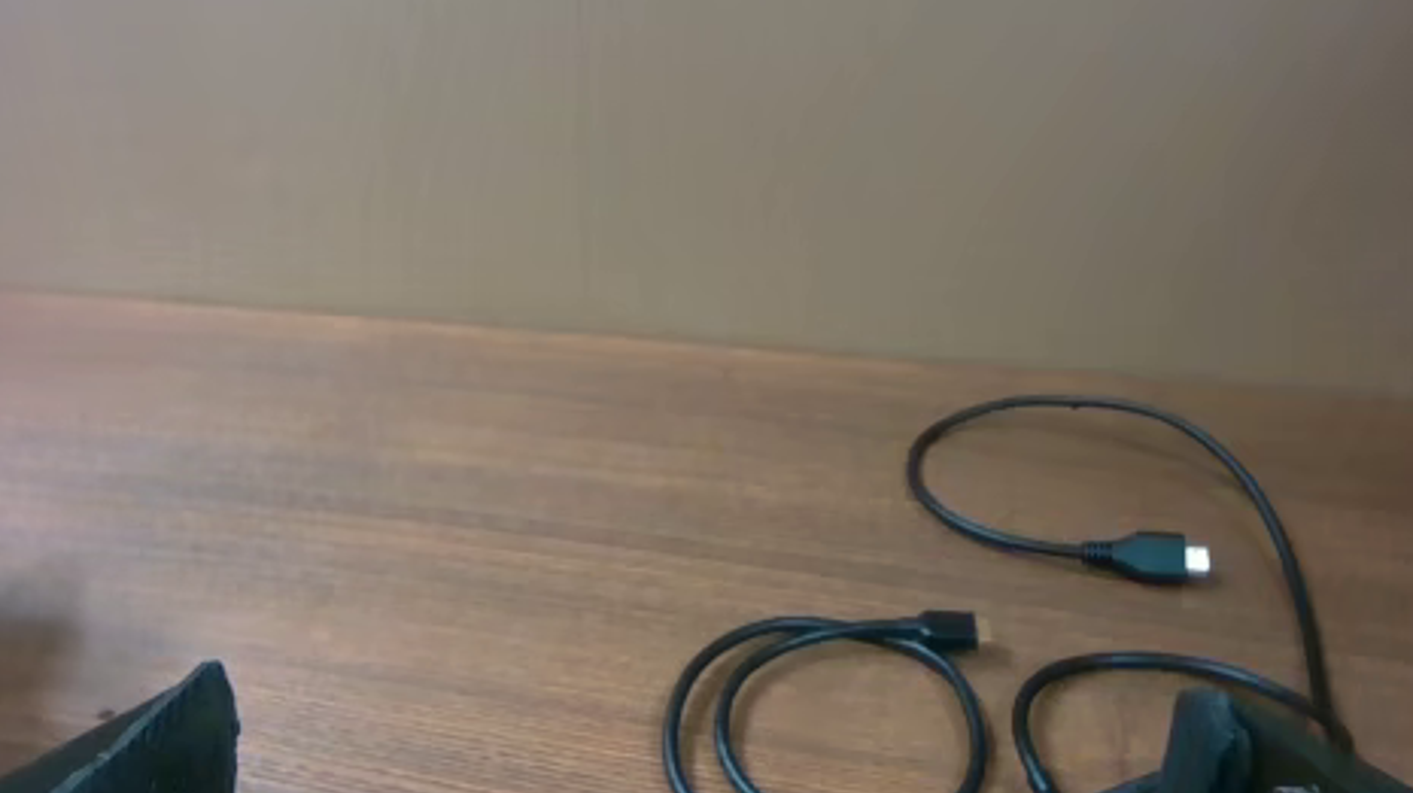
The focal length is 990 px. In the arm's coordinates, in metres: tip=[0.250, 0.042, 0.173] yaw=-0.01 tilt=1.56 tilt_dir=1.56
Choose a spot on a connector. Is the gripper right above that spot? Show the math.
Connector: pixel (1153, 557)
Spot straight below the gripper: below the picture
Gap right in the picture ≈ 0.185 m
Gap up in the picture ≈ 0.272 m
Picture right, in the arm's axes = (cos(yaw), sin(yaw)) = (cos(-0.01), sin(-0.01)) = (1.000, -0.010)
Picture up, in the arm's axes = (-sin(yaw), cos(yaw)) = (0.010, 1.000)
Move = gap right × picture right + gap up × picture up = 0.185 × (1.000, -0.010) + 0.272 × (0.010, 1.000) = (0.188, 0.270) m
Target = tip + move = (0.250, 0.042) + (0.188, 0.270) = (0.438, 0.312) m
Length of the move = √(0.188² + 0.270²) = 0.329 m
Lined up (within 0.02 m)? 0.329 ≥ 0.02, so no
